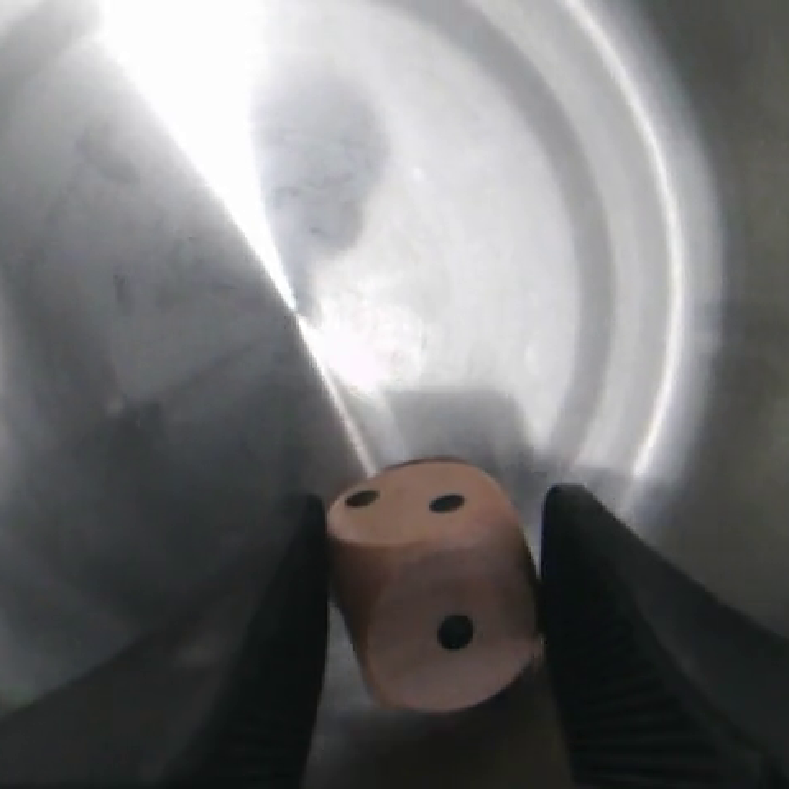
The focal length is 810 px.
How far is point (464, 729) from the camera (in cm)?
14.9
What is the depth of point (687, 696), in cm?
6.4
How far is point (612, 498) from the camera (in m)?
0.15
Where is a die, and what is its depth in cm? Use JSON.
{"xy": [433, 567], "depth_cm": 11.5}
